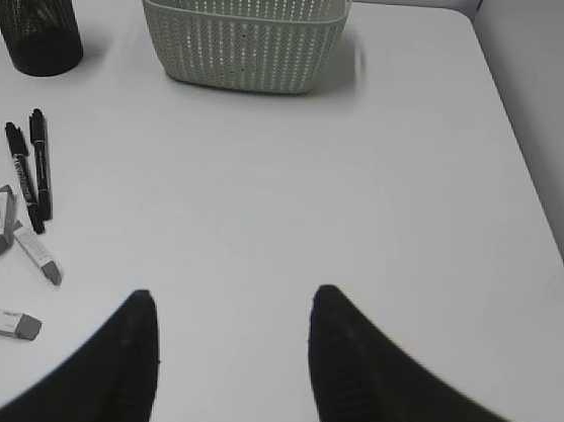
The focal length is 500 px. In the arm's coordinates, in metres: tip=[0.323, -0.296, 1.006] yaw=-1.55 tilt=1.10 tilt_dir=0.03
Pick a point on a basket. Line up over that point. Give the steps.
Basket: at (245, 40)
Where the gripper would land: below the picture
Gap right in the picture ≈ 0.011 m
Gap up in the picture ≈ 0.369 m
Picture right, in the arm's axes = (cos(yaw), sin(yaw)) = (cos(-1.55), sin(-1.55)) = (0.021, -1.000)
Picture up, in the arm's axes = (-sin(yaw), cos(yaw)) = (1.000, 0.021)
Move = gap right × picture right + gap up × picture up = 0.011 × (0.021, -1.000) + 0.369 × (1.000, 0.021) = (0.369, -0.003) m
New position = tip + move = (0.323, -0.296) + (0.369, -0.003) = (0.692, -0.299) m
Distance to move = √(0.369² + (-0.003)²) = 0.369 m
Lined up already (within 0.02 m)? 0.369 ≥ 0.02, so no
